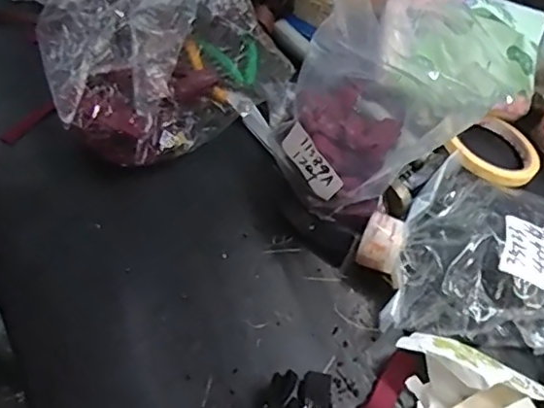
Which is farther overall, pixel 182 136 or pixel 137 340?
pixel 182 136

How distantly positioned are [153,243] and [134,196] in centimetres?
4.3

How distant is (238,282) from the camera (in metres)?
0.45

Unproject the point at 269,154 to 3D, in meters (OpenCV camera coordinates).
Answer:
(-0.002, -0.042, 0.495)

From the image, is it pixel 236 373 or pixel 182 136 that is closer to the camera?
pixel 236 373

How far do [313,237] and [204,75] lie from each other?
0.16 meters

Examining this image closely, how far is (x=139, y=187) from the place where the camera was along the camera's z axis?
1.555ft

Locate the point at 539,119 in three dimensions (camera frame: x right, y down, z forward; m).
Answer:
(0.260, -0.082, 0.552)

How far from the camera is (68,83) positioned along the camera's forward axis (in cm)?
46.2

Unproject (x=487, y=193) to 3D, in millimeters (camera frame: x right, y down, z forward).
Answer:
(178, -8, 472)

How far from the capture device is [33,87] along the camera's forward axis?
496mm

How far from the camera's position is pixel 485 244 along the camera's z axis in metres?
0.43

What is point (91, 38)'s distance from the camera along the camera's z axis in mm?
468

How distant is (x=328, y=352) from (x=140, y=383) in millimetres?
136

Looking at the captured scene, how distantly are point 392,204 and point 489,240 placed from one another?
82 millimetres

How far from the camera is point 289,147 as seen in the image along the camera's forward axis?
0.46 m

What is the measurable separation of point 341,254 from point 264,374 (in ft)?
0.39

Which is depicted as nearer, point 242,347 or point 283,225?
point 242,347

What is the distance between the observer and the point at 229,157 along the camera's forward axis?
1.612ft

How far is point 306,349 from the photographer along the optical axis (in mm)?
427

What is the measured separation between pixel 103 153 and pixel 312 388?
24.1 centimetres
